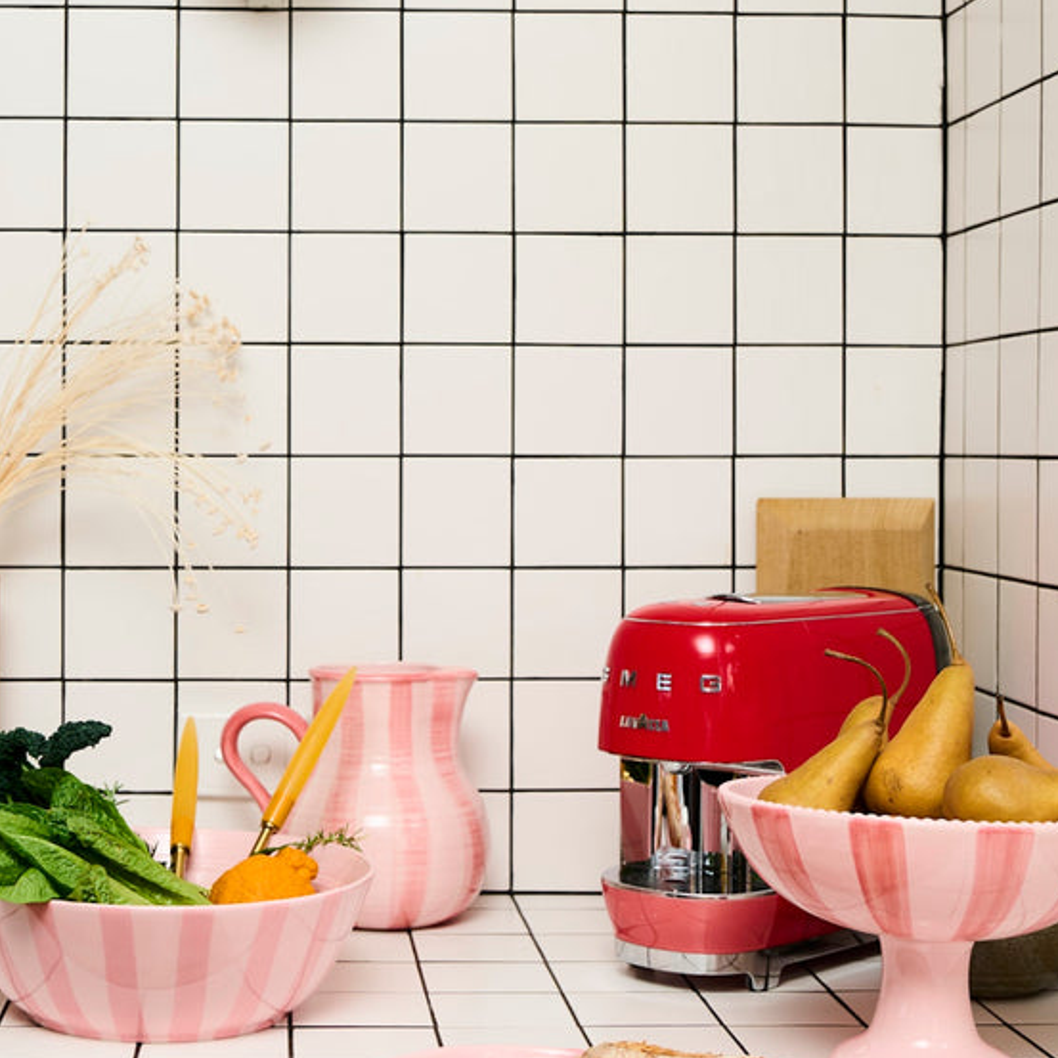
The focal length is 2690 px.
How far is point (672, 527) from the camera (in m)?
2.451
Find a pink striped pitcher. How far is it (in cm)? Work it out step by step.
Position in the image: (389, 787)
Edges: (328, 664), (452, 917)
Apparent span = sqrt((452 - 328)^2 + (917 - 664)^2) = 282 px
Real span ≈ 23.9 cm
Distance from the camera = focal length * real span / apparent span = 2690 * 23.9 / 282 = 228.0 cm
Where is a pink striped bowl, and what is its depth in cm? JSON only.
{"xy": [169, 951], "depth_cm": 193.2}
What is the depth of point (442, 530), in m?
2.443
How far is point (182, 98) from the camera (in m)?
2.444
